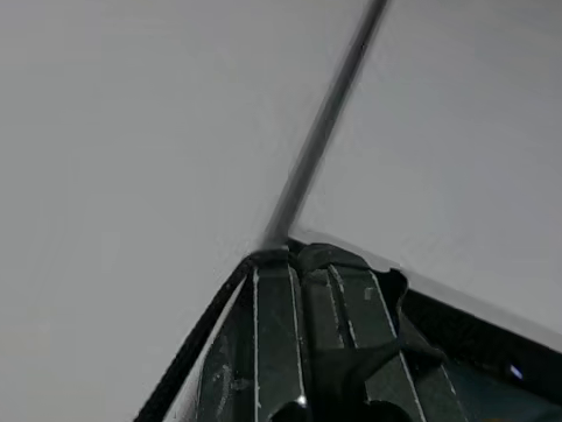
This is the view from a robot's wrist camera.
Find the depth of the spot at (350, 363). Roughly is fine. approx. 0.07 meters
Where along the depth axis is the spot at (292, 268), counting from the camera? Roughly is fine. approx. 0.08 meters
If I drew a straight line from the spot at (201, 399) to the spot at (292, 268), how long would it be? Roughly is fine. approx. 0.03 meters
